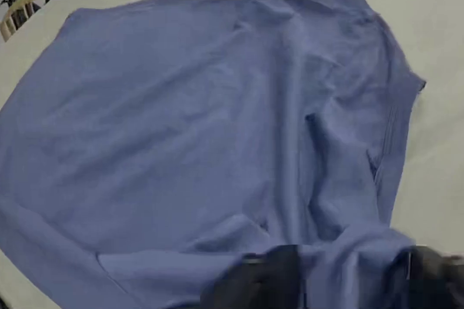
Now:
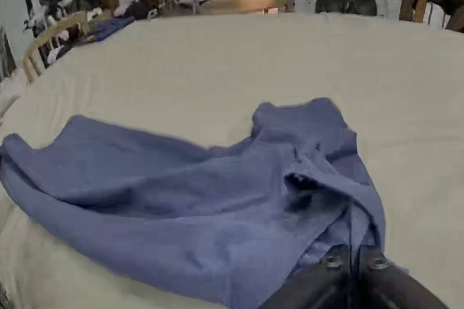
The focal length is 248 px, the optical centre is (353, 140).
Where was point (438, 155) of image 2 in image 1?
[444, 41]
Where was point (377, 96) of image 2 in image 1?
out of view
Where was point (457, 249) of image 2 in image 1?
out of view
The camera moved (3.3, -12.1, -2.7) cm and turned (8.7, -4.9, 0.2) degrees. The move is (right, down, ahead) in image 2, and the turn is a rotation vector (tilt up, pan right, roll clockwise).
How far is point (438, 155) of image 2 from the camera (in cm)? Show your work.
Same point in image 1: (444, 41)
Lens distortion: too large to triangulate
Estimated depth ~ 36.9 cm
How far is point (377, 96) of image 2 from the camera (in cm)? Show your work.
Same point in image 1: out of view, so can't triangulate
Estimated depth ~ 46.7 cm
